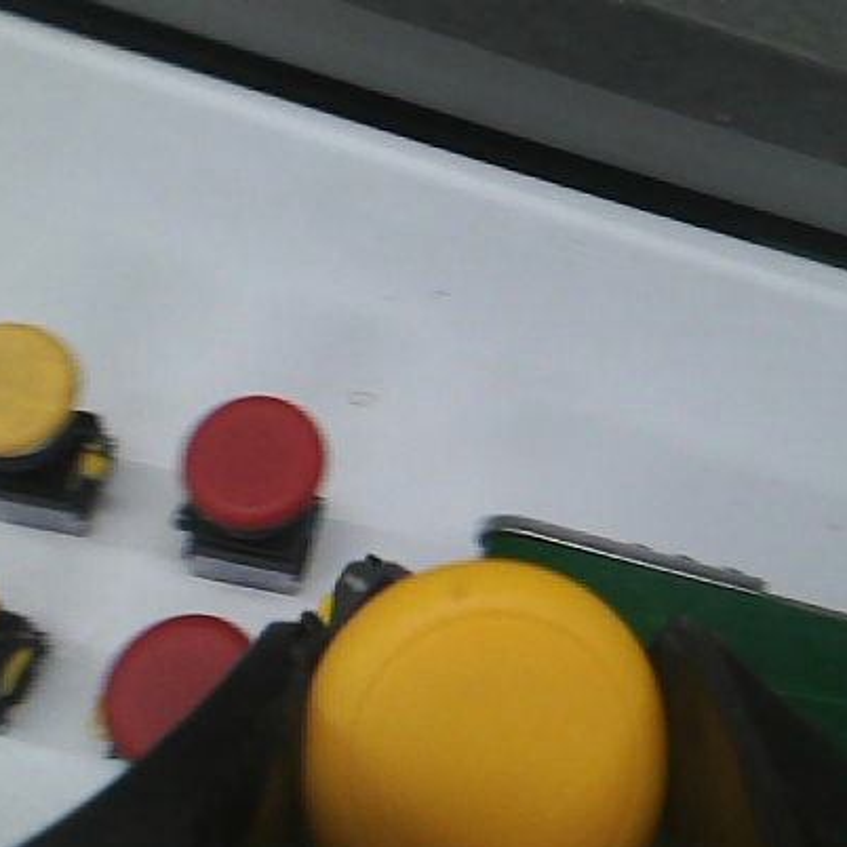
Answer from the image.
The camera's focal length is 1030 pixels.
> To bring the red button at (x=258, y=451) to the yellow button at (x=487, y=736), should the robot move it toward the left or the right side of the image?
Right
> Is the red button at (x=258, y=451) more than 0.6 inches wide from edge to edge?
Yes
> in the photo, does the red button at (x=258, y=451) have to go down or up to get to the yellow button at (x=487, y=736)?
Down
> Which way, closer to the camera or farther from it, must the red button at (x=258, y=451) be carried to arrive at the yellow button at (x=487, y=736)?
Closer
